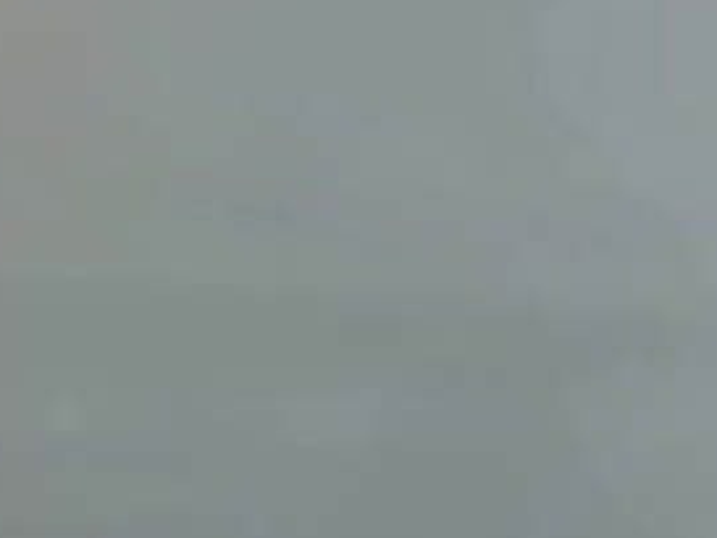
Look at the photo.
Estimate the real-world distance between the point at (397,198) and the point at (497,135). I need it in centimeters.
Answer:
4.3 cm
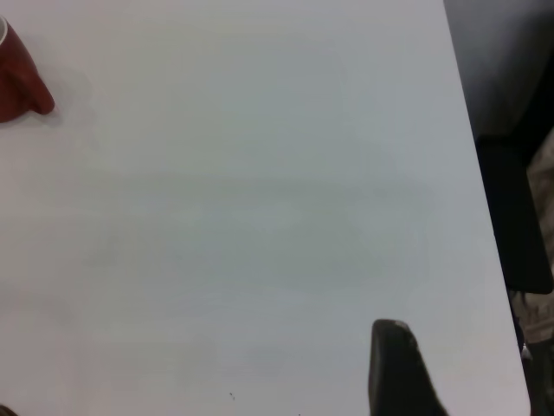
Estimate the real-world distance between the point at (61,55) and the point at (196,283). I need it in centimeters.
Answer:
31.1 cm
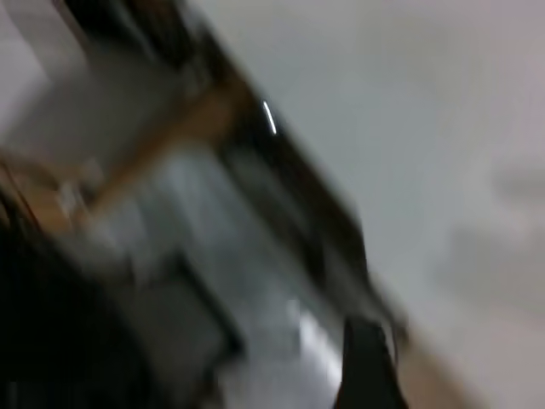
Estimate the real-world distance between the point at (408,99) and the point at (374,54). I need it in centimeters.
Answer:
4.1 cm
